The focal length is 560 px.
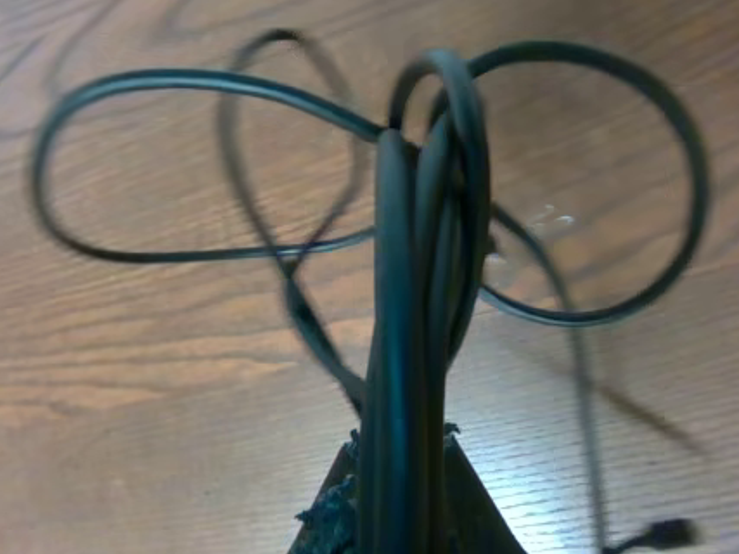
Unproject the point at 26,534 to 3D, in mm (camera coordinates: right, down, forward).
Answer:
(-262, 197, 429)

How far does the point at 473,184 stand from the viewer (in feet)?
0.302

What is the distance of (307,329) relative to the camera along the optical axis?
353 mm

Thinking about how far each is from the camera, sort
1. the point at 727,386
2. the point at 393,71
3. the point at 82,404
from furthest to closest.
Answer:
1. the point at 82,404
2. the point at 393,71
3. the point at 727,386

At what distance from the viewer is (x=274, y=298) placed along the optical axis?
36.1cm

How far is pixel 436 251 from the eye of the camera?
0.081m

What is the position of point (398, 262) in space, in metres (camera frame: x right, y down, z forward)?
(0.004, -0.002, 0.075)

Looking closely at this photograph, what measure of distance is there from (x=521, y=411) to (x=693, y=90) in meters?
0.189

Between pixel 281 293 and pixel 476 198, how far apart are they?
27.8 cm

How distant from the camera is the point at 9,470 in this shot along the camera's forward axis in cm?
43.6

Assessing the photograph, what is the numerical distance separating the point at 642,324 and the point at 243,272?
0.789ft

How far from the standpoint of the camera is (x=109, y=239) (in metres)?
0.407

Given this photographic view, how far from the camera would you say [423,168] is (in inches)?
3.48

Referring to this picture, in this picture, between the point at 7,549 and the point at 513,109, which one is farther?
the point at 7,549

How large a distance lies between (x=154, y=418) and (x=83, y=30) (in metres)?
0.288

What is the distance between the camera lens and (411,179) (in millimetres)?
87

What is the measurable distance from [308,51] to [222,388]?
225mm

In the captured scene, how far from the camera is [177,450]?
1.260ft

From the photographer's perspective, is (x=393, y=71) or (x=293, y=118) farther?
(x=293, y=118)

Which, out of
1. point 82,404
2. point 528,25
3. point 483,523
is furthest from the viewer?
point 82,404

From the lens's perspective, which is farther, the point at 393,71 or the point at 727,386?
the point at 393,71

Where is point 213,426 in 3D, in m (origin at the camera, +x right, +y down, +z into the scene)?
(-0.103, 0.100, 0.374)

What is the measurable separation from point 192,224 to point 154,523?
209 millimetres
